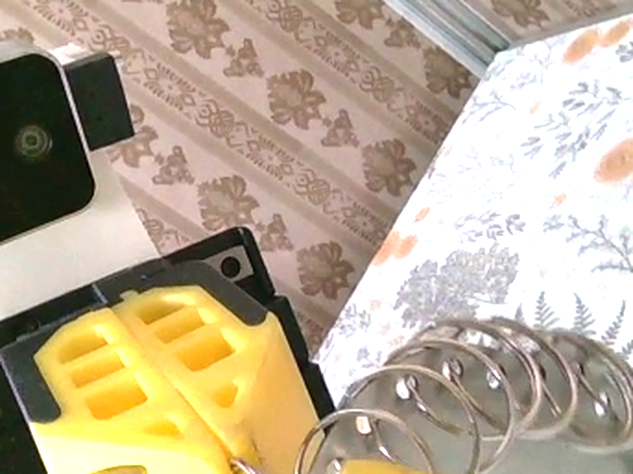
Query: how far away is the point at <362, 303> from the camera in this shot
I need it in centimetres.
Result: 75 centimeters
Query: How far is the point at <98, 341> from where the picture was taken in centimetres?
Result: 15 centimeters
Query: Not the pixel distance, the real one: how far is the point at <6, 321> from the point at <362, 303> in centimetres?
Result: 59 centimeters
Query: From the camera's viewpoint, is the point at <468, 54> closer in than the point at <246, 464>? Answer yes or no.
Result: no
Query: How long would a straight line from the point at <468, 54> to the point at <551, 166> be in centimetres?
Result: 30 centimeters
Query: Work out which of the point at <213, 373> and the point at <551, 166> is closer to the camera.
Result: the point at <213, 373>
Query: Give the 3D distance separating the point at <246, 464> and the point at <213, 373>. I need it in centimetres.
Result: 2 centimeters
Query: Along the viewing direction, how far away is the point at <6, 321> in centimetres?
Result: 17 centimeters
